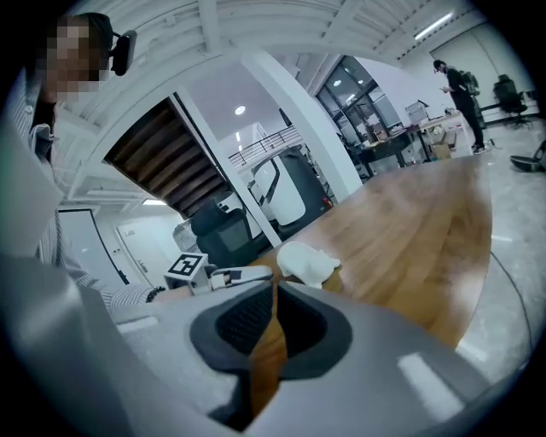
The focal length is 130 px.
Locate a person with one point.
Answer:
(461, 90)

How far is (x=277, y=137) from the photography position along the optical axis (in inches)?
242.33

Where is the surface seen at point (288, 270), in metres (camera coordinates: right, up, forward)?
(0.039, -0.137, 0.320)

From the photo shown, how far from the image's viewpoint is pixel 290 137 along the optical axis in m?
6.158

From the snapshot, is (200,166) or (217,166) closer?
(200,166)

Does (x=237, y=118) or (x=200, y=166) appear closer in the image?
(x=200, y=166)

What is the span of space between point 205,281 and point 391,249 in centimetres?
35.8

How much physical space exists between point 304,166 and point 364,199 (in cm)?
110.6

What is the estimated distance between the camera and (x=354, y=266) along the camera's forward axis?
0.241 metres

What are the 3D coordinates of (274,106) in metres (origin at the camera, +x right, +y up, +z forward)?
(0.016, 5.489, 5.131)

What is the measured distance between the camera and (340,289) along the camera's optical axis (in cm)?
21.3

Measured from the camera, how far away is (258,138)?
5847mm

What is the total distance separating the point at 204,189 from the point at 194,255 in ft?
8.698

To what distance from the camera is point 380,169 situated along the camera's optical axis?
1.174m

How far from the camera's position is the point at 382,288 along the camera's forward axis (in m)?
0.160

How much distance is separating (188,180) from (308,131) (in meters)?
2.196

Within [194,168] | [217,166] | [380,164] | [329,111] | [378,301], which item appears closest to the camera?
[378,301]

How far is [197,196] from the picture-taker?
96.03 inches
